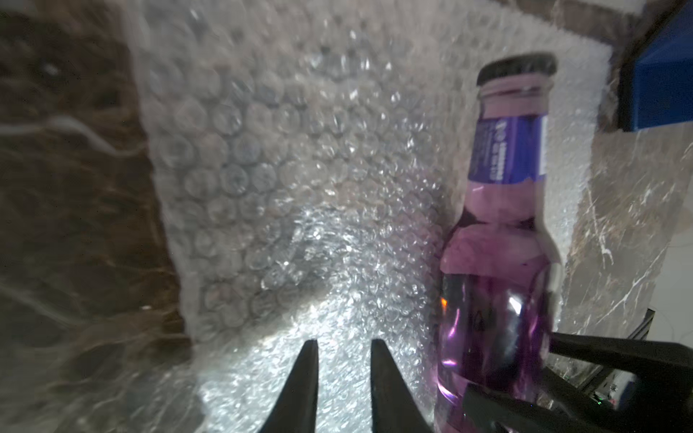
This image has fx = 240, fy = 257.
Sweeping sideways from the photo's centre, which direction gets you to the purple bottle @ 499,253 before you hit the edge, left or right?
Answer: Right.
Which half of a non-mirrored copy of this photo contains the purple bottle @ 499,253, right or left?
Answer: Right.
